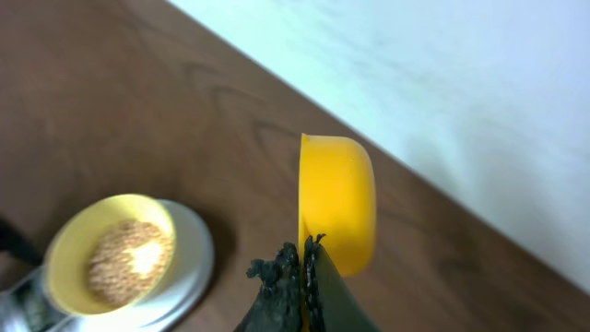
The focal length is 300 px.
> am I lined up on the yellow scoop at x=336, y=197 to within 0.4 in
no
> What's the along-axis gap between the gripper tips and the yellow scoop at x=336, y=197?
2.7 cm
